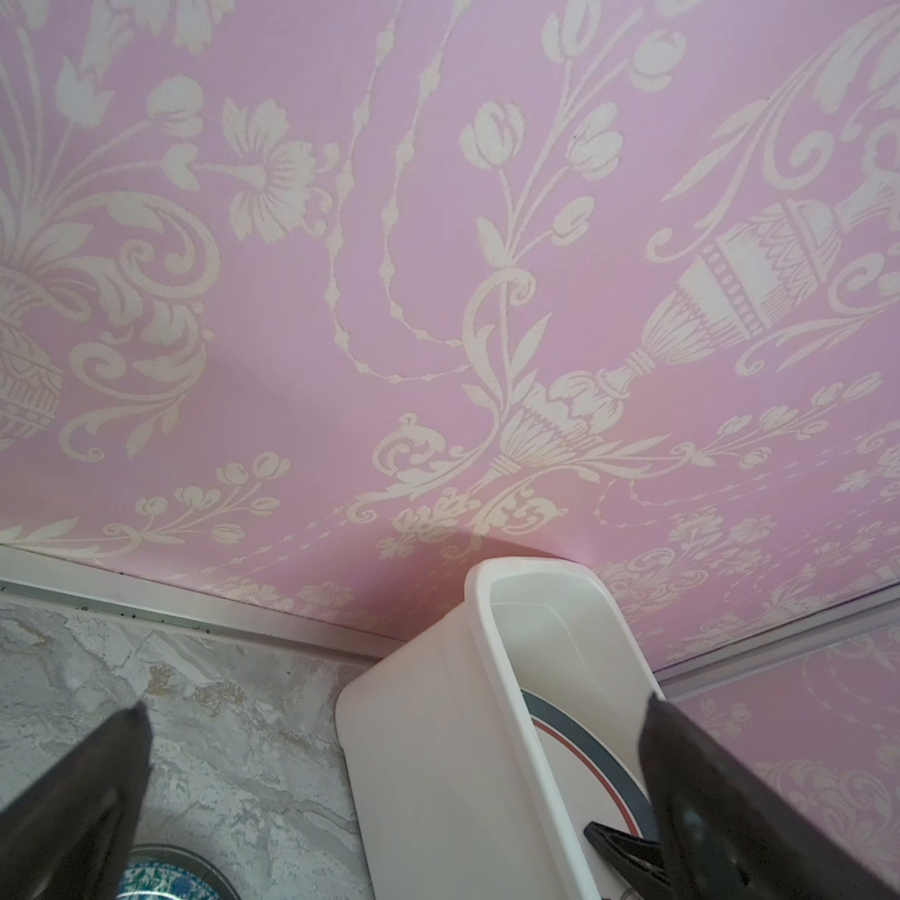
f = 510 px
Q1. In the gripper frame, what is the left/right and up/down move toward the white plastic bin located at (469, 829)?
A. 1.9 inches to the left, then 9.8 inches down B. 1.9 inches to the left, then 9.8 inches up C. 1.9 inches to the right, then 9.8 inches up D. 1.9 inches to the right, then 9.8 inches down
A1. D.

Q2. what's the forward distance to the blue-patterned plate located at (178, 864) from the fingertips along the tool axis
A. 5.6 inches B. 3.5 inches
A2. B.

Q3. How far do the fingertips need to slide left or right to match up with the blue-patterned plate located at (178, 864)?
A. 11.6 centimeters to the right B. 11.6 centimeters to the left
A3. B.

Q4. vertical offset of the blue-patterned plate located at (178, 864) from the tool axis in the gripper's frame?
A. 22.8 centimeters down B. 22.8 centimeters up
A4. A.

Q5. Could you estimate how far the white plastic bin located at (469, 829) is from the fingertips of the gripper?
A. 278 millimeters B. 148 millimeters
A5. A.

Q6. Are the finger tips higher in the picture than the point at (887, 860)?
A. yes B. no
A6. A.

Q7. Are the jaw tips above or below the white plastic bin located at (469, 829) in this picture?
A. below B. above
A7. B.

